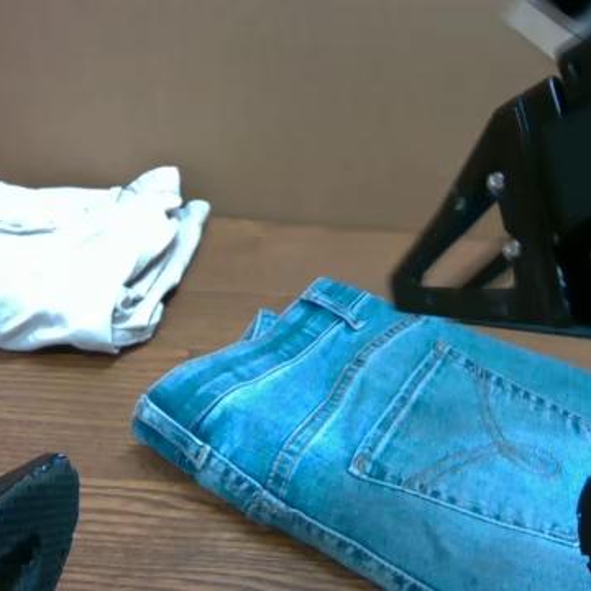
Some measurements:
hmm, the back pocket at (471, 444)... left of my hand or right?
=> right
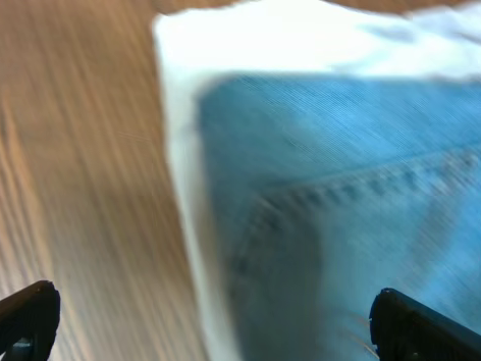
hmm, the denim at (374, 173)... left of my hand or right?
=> right
